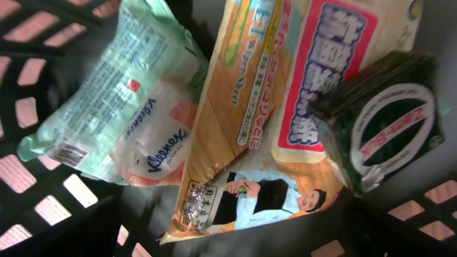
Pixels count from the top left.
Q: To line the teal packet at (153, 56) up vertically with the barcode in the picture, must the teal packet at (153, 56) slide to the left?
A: yes
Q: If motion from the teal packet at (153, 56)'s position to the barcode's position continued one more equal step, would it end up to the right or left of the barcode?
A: left
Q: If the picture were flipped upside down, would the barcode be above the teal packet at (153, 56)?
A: yes
